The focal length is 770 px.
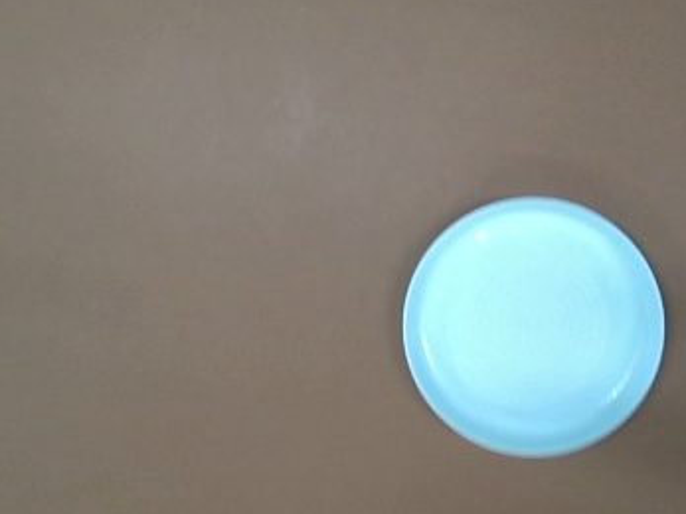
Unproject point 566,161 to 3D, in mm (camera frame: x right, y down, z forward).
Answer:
(162, -69, 544)

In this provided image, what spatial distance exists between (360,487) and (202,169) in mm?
275

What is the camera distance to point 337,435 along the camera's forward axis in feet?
1.94

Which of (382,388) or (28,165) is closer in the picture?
(382,388)

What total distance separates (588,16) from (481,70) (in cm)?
8.4

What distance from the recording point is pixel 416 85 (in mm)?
566

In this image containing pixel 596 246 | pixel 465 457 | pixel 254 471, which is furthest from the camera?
pixel 254 471

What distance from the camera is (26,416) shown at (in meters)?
0.65

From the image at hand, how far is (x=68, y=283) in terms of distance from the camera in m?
0.64

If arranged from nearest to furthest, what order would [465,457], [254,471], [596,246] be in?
[596,246]
[465,457]
[254,471]

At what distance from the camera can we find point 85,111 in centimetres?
62.5

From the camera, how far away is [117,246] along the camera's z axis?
625 millimetres

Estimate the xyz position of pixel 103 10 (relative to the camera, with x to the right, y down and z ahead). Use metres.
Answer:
(-0.183, -0.190, 0.618)

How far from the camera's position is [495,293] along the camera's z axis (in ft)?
1.81

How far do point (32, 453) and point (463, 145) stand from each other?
432mm

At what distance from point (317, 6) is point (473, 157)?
161 mm

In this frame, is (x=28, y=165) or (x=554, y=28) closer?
(x=554, y=28)

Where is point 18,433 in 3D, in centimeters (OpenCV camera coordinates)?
(-26.6, 14.7, 65.4)

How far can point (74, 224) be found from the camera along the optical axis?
0.63 m

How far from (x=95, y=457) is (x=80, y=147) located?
25.0 cm

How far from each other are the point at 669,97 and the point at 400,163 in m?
0.20

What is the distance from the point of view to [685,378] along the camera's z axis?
53.2cm

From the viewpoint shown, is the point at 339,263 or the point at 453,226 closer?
the point at 453,226
